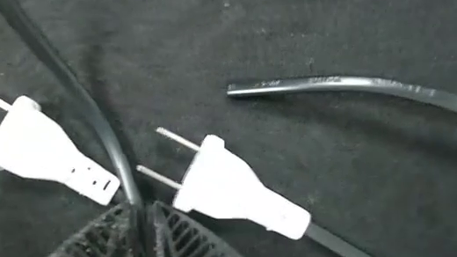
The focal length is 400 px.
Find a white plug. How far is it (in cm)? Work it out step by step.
Pixel: (30, 146)
Edge pixels: (26, 177), (45, 115)
Size in the image = sqrt((45 - 26)^2 + (177 - 115)^2) = 65 px
Actual size: about 1.9 cm
Distance from the camera = focal length * actual size / size in the image = 400 * 1.9 / 65 = 11.7 cm
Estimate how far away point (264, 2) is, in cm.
12.6
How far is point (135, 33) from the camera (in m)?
0.127
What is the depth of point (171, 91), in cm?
12.7
